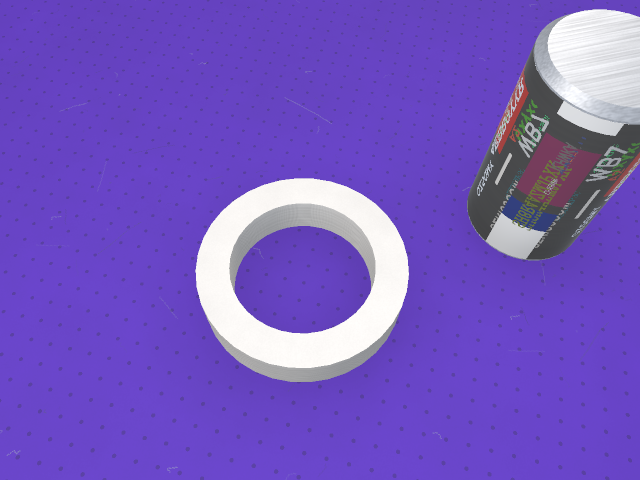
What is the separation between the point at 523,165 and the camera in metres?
0.26

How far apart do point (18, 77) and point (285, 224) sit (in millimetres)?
224

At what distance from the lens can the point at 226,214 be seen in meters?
0.30

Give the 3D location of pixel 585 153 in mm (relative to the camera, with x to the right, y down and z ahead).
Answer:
(112, -37, 232)

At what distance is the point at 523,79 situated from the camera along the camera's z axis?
0.24m

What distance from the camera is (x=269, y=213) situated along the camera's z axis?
304mm

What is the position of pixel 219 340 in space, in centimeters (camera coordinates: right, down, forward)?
(-5.2, 5.2, 28.6)

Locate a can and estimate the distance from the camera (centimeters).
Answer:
(562, 136), 23.2 centimeters

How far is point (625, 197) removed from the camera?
0.34 meters

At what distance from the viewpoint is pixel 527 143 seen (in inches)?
9.81

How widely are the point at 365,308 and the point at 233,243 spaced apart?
0.255 ft

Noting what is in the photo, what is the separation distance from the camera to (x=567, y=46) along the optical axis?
0.23m

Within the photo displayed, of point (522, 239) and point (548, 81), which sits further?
point (522, 239)

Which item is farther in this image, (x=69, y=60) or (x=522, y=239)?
(x=69, y=60)

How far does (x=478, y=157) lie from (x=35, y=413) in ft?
0.95

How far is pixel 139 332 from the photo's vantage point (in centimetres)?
29.1

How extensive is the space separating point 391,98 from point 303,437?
231 millimetres
